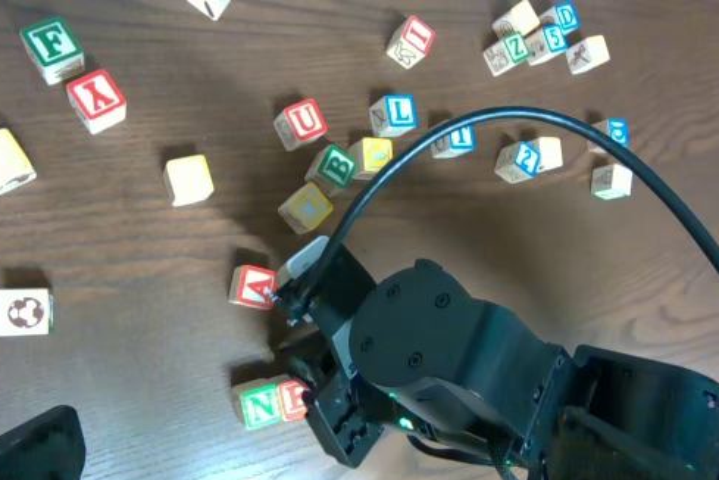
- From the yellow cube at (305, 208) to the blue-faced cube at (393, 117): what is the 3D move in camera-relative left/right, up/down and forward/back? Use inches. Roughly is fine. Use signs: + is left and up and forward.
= (-3, 3, 2)
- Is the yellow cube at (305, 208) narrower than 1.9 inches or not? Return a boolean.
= True
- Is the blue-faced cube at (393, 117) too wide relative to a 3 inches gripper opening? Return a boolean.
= False
